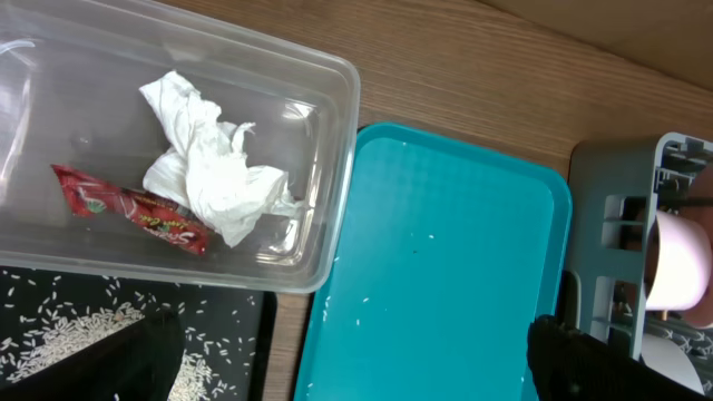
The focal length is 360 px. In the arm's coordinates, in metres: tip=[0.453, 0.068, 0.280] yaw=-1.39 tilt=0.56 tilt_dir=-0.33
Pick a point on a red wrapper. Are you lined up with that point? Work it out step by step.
Red wrapper: pixel (95, 196)
Going straight down, the gripper lands at: (274, 241)
Offset right in the image ≈ -0.150 m
Offset up in the image ≈ 0.042 m
Image right, in the arm's axes = (cos(yaw), sin(yaw)) = (cos(-1.39), sin(-1.39)) = (0.180, -0.984)
Image up, in the arm's axes = (-sin(yaw), cos(yaw)) = (0.984, 0.180)
Move = offset right × image right + offset up × image up = -0.150 × (0.180, -0.984) + 0.042 × (0.984, 0.180) = (0.014, 0.155) m
Target = tip + move = (0.453, 0.068) + (0.014, 0.155) = (0.467, 0.223) m
Distance to move = √(0.014² + 0.155²) = 0.156 m
Lined up (within 0.02 m)? 0.156 ≥ 0.02, so no
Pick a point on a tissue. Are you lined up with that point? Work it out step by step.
Tissue: pixel (202, 176)
Going straight down, the gripper lands at: (274, 241)
Offset right in the image ≈ -0.063 m
Offset up in the image ≈ 0.059 m
Image right, in the arm's axes = (cos(yaw), sin(yaw)) = (cos(-1.39), sin(-1.39)) = (0.180, -0.984)
Image up, in the arm's axes = (-sin(yaw), cos(yaw)) = (0.984, 0.180)
Move = offset right × image right + offset up × image up = -0.063 × (0.180, -0.984) + 0.059 × (0.984, 0.180) = (0.047, 0.073) m
Target = tip + move = (0.453, 0.068) + (0.047, 0.073) = (0.500, 0.141) m
Distance to move = √(0.047² + 0.073²) = 0.087 m
Lined up (within 0.02 m)? 0.087 ≥ 0.02, so no
